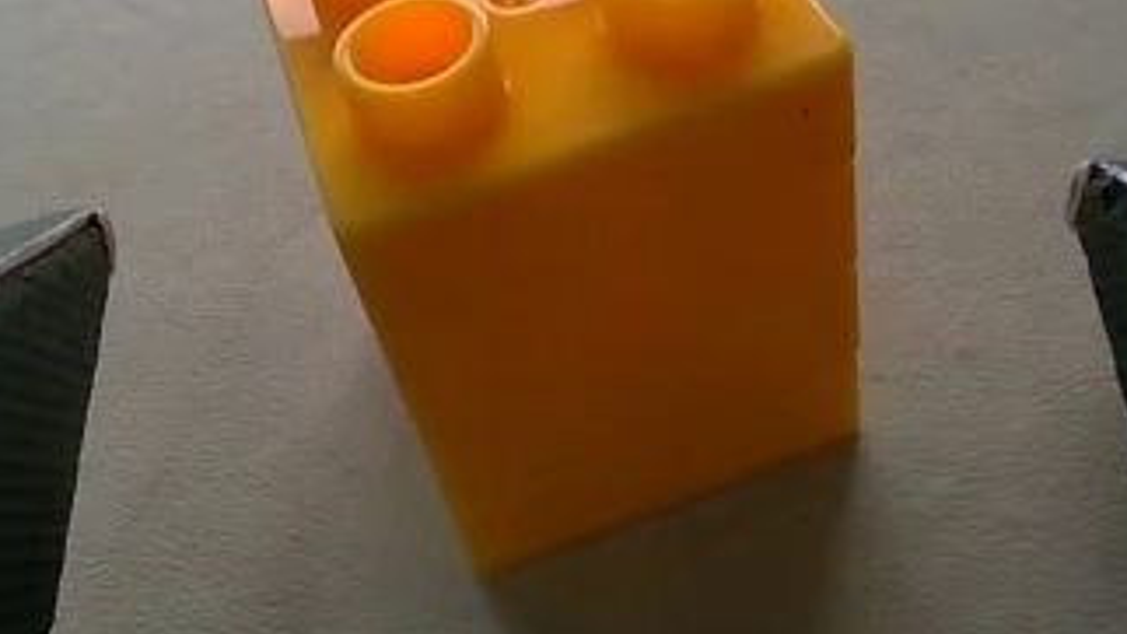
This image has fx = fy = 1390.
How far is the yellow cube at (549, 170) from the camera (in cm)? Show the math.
Physical span: about 3.2 cm
Opposite edges: (344, 247), (849, 60)
Span in pixels = sqrt((849 - 344)^2 + (247 - 60)^2) = 539 px
Depth = focal length * physical span / span in pixels = 1390 * 3.2 / 539 = 8.3 cm
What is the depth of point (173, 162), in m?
0.14
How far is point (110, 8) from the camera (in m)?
0.17
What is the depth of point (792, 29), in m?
0.09
